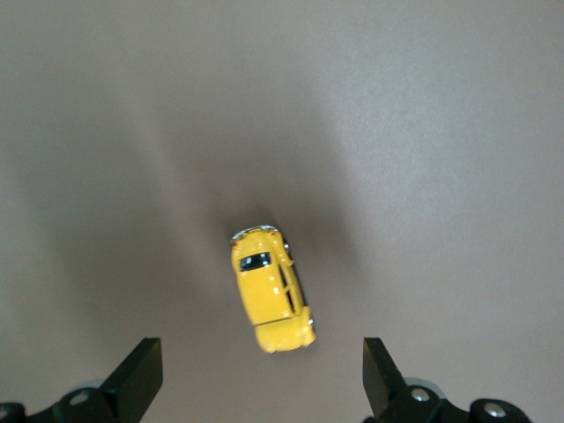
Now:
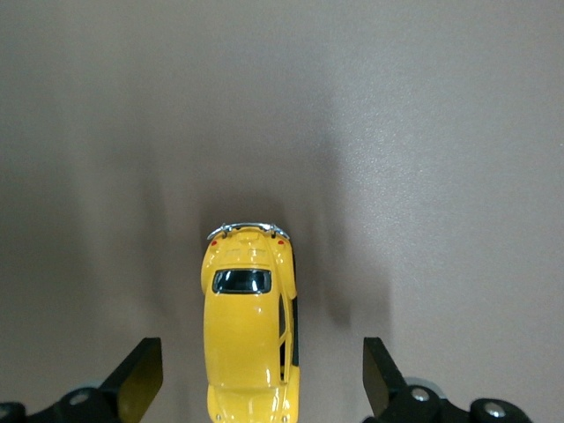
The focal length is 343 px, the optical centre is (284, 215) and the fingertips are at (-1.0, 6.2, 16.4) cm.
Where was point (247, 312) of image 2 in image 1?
[263, 278]
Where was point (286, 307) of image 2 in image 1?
[286, 271]
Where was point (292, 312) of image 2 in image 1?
[292, 272]
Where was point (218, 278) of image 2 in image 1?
[242, 263]
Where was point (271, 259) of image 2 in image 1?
[270, 245]
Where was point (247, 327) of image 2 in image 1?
[265, 287]
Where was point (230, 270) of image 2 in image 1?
[248, 257]
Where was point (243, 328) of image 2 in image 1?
[263, 288]
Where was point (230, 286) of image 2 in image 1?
[250, 266]
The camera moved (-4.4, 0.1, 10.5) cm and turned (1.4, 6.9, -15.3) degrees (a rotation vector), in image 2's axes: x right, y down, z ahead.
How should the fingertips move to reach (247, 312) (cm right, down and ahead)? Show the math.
Match in image 1: (263, 278)
Lens distortion: small
Corrected for the turn = (263, 278) rotated by (-1.4, -6.9, 15.3) degrees = (204, 274)
Parallax in x = 204 − 247 = -43 px
Pixels from centre = 204 − 284 = -80 px
Depth = (focal length × move right − pixels from centre × move ahead) / parallax = (343 × (-4.4) − (-80) × 10.5) / (-43) = (-1509.2 − (-840)) / (-43) = -669.2 / (-43) = 15.6 cm
Right of the camera = (x − centre x) × depth / focal length = (247 − 284) × 15.6 / 343 = -1.7 cm
Down from the camera = (y − centre y) × depth / focal length = (312 − 215) × 15.6 / 343 = 4.4 cm
Offset = (right, down, depth) − fingertips = (-1.7, 4.4, 15.6) − (-1.0, 6.2, 16.4) = (-0.7, -1.8, -0.8) cm
If I closed now, would that point be between the fingertips? no
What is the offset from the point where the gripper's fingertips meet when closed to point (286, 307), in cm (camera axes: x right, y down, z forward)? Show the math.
Match in image 1: (286, 271)
Lens distortion: small
Corrected for the turn = (286, 271) rotated by (-1.4, -6.9, 15.3) degrees = (229, 273)
Parallax in x = 229 − 286 = -57 px
Pixels from centre = 229 − 284 = -55 px
Depth = (focal length × move right − pixels from centre × move ahead) / parallax = (343 × (-4.4) − (-55) × 10.5) / (-57) = (-1509.2 − (-577.5)) / (-57) = -931.7 / (-57) = 16.3 cm
Right of the camera = (x − centre x) × depth / focal length = (286 − 284) × 16.3 / 343 = 0.1 cm
Down from the camera = (y − centre y) × depth / focal length = (307 − 215) × 16.3 / 343 = 4.4 cm
Offset = (right, down, depth) − fingertips = (0.1, 4.4, 16.3) − (-1.0, 6.2, 16.4) = (1.1, -1.8, -0.1) cm
If I closed now, would that point be between the fingertips? maybe
